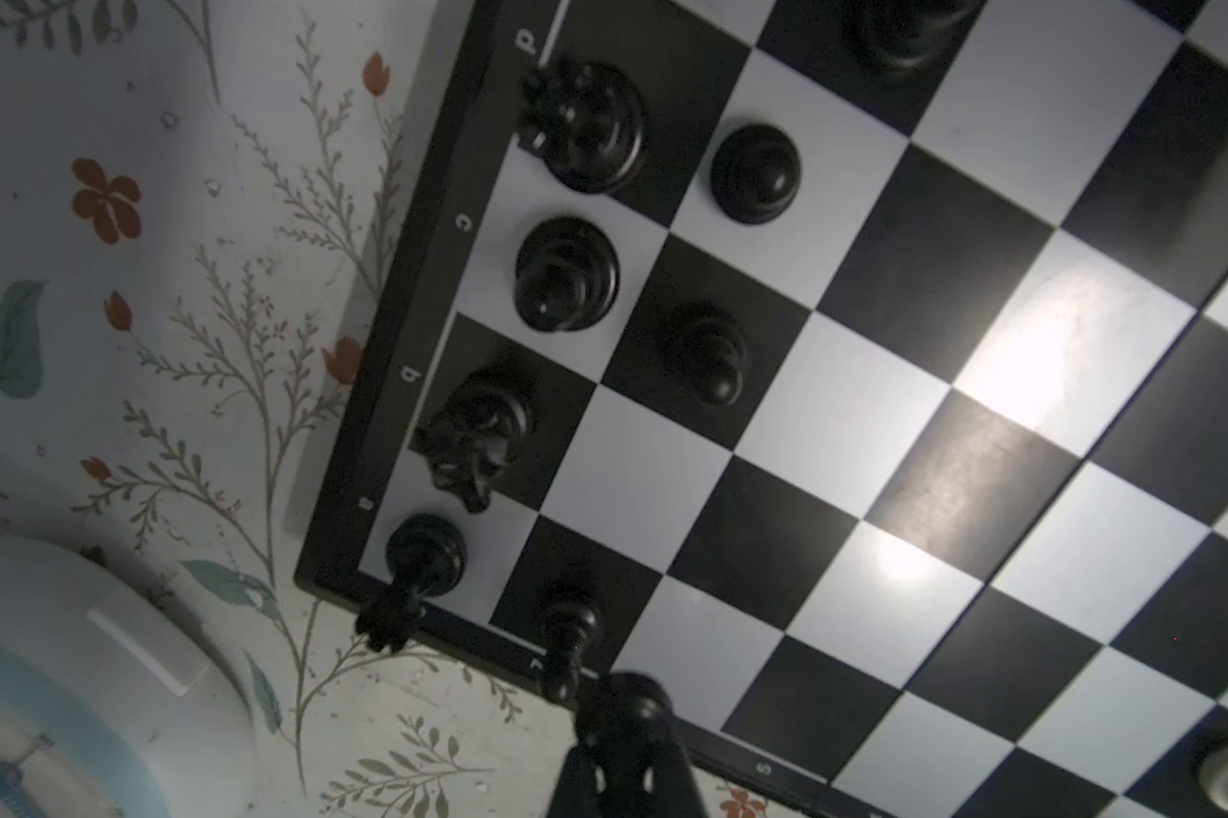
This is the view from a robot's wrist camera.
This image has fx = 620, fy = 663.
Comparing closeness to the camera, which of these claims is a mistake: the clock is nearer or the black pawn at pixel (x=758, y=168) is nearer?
the clock is nearer
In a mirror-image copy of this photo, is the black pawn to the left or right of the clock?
left
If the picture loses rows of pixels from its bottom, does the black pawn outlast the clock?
yes
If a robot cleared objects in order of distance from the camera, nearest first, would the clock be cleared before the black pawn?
no
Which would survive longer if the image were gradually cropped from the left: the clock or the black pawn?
the black pawn
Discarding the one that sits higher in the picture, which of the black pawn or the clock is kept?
the clock
